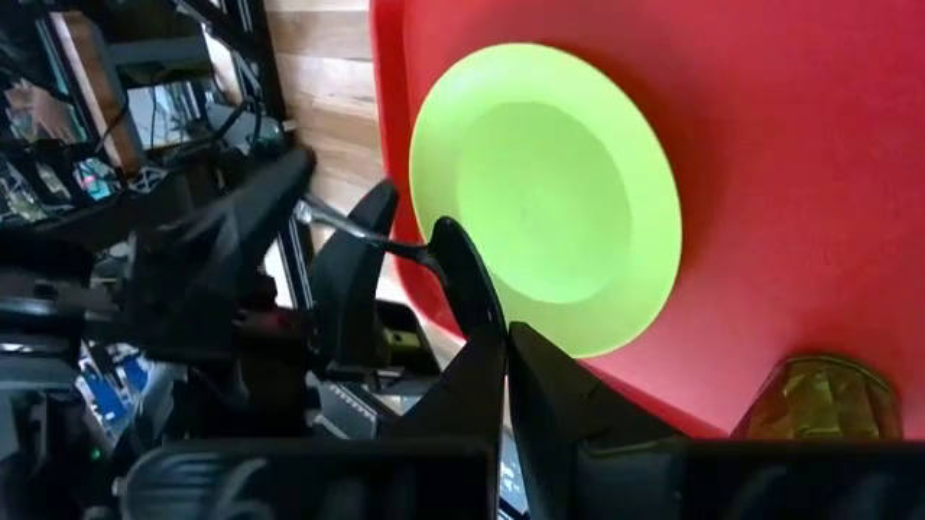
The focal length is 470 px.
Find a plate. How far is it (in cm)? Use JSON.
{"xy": [541, 166], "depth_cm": 35.6}
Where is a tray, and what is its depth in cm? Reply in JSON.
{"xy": [772, 84], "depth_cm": 24.6}
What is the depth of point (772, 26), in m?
0.236
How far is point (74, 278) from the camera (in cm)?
16.6
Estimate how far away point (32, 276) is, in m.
0.156
